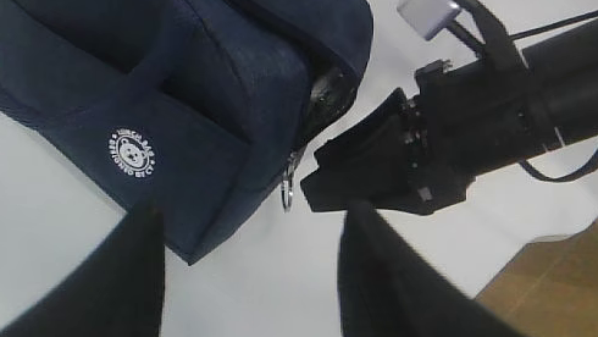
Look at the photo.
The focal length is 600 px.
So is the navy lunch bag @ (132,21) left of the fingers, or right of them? left
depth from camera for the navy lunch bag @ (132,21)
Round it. 31 centimetres
